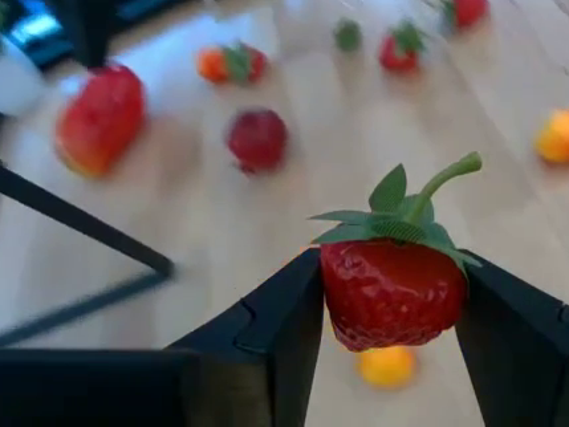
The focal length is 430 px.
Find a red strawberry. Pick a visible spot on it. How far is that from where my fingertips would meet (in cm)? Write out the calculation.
Where the fingertips would meet: at (385, 268), depth ≈ 11.0 cm
Red strawberry: at (257, 135), depth ≈ 32.9 cm
Forward = object depth - fingertip depth = 32.9 - 11.0 = 21.9 cm
Right of the fingertips ≈ -7.7 cm
Down from the fingertips ≈ -6.3 cm
Distance = √(forward² + right² + down²) = √(21.9² + (-7.7)² + (-6.3)²) = 24.1 cm
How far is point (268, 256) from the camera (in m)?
0.311
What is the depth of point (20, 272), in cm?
38.9
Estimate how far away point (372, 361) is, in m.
0.226
